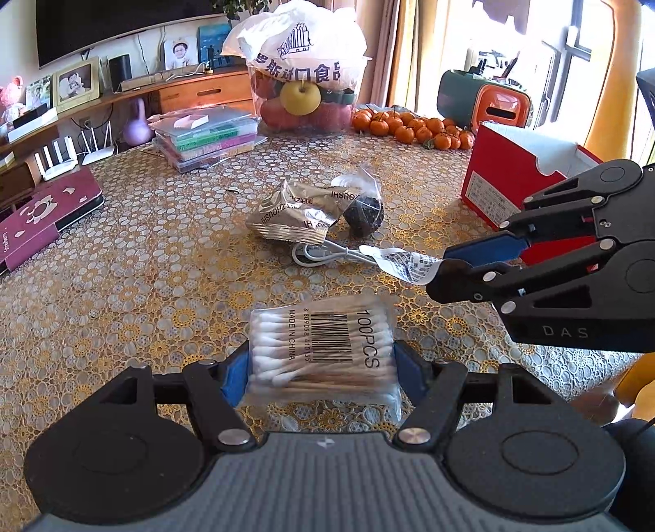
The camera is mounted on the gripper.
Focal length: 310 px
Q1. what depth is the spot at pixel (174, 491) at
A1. ~1.5 in

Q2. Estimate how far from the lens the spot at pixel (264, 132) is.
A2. ~20.3 in

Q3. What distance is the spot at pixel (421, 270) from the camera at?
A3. ~6.4 in

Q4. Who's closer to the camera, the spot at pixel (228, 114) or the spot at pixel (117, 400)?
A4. the spot at pixel (117, 400)

